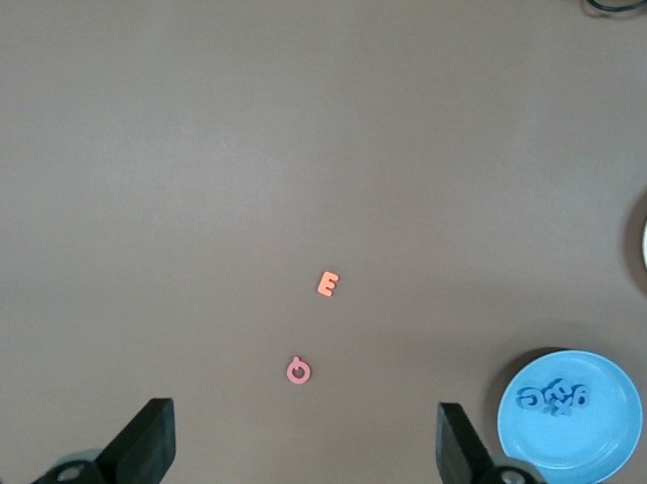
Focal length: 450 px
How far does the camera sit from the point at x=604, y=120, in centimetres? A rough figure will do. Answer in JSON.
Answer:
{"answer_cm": 60}
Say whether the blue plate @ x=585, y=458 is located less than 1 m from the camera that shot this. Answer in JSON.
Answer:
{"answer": true}
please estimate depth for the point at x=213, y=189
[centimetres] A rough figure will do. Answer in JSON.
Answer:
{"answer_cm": 63}
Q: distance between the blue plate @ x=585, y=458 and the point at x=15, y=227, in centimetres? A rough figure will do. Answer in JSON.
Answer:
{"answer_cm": 88}
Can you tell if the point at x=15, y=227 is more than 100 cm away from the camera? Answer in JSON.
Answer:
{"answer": false}
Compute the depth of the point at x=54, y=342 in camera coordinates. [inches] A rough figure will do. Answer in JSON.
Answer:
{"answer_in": 26}
